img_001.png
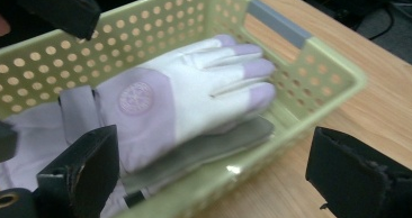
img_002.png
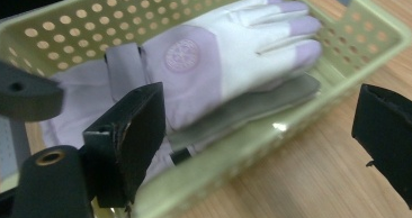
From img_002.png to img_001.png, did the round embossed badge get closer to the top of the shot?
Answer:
no
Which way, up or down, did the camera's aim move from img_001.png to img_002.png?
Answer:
down
